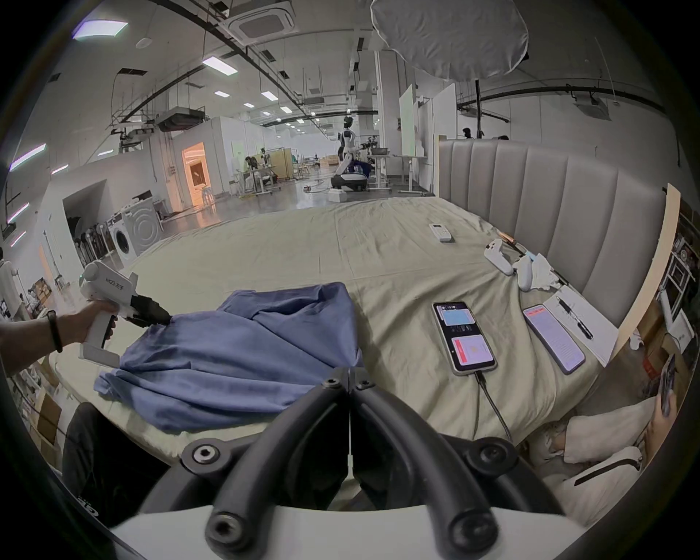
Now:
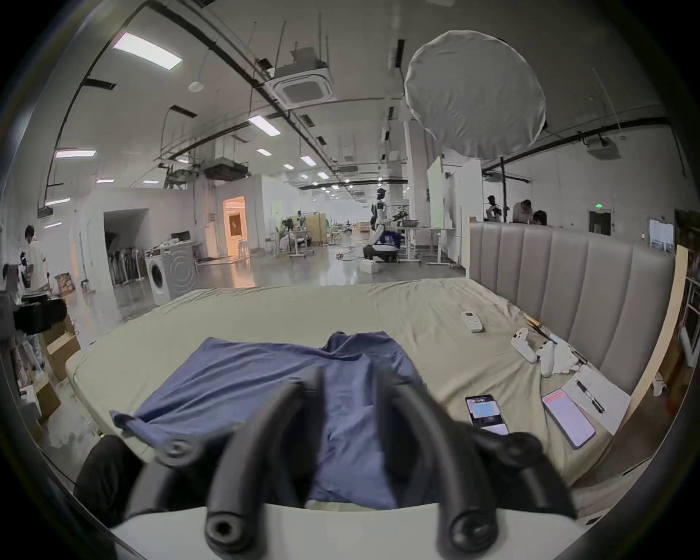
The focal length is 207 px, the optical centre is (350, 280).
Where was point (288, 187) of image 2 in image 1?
[249, 126]
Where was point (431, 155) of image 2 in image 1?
[403, 86]
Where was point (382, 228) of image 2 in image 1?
[350, 157]
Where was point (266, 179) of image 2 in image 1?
[225, 121]
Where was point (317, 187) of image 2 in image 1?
[281, 122]
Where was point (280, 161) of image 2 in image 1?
[240, 100]
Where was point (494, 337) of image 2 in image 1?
[465, 247]
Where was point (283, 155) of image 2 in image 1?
[243, 94]
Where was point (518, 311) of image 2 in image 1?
[491, 227]
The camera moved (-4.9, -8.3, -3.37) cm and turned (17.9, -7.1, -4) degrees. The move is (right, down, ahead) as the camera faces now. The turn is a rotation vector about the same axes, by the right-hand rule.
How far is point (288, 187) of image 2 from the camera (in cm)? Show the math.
Match in image 1: (249, 126)
Lens distortion: too large to triangulate
Depth by eye ~ 718.0 cm
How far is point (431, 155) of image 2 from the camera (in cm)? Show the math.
Match in image 1: (403, 86)
Lens distortion: too large to triangulate
Depth by eye ~ 517.1 cm
